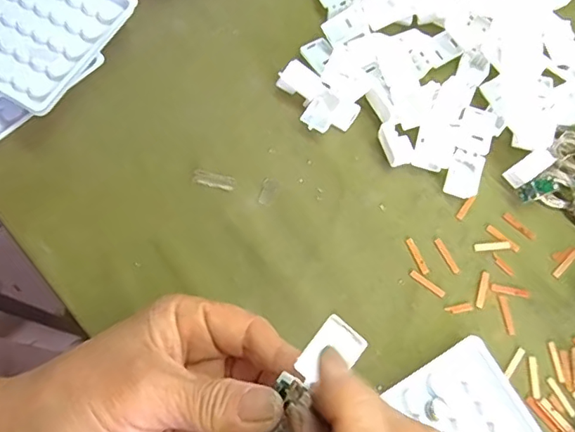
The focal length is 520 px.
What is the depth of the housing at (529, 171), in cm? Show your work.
Opposite edges: (508, 183), (550, 151)
True size ≈ 3.2 cm
Size in pixels = √((550 - 508)² + (183 - 151)²) = 53 px
Distance = focal length × true size / size in pixels = 520 × 3.2 / 53 = 31.4 cm
